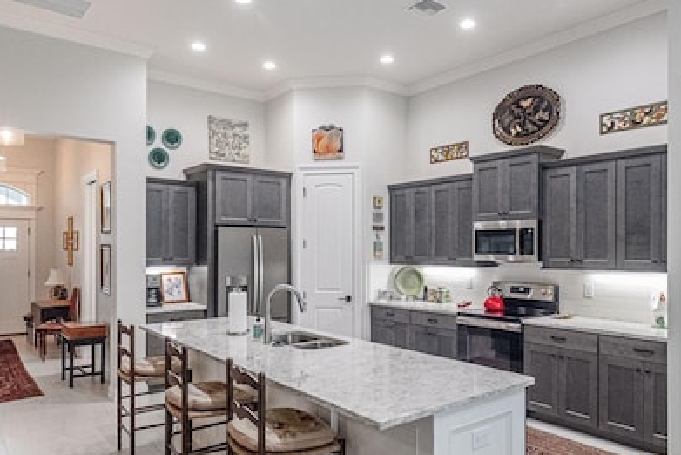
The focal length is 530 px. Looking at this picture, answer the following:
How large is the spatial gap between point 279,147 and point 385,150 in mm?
1327

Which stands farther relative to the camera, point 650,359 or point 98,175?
point 98,175

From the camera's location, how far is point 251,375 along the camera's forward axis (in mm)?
2511

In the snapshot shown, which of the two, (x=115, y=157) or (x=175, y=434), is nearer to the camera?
(x=175, y=434)

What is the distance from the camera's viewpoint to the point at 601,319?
14.9 feet

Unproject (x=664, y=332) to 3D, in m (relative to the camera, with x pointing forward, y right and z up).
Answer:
(3.75, 2.37, -0.76)

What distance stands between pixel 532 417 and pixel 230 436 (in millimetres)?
3057

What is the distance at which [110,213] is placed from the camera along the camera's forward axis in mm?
5816

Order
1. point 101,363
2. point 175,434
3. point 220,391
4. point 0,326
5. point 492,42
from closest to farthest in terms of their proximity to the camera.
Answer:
point 220,391, point 175,434, point 492,42, point 101,363, point 0,326

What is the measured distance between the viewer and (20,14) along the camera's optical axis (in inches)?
190

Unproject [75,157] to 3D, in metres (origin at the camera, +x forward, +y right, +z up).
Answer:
(8.21, -3.96, 1.02)

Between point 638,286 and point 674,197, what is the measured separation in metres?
1.51

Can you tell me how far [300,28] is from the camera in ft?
16.5

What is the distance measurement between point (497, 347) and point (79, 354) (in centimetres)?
572

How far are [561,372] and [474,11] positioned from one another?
313 centimetres

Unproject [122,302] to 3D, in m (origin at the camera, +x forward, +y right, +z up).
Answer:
(5.37, -2.17, -0.76)

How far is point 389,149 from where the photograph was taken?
6.56 meters

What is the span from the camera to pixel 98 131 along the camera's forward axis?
5.33 m

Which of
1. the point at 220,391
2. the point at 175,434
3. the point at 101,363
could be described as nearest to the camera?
the point at 220,391

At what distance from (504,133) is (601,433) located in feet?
10.0

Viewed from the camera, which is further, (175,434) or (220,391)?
(175,434)

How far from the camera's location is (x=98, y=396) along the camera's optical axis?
551 centimetres

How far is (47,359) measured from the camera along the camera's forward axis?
7.41m
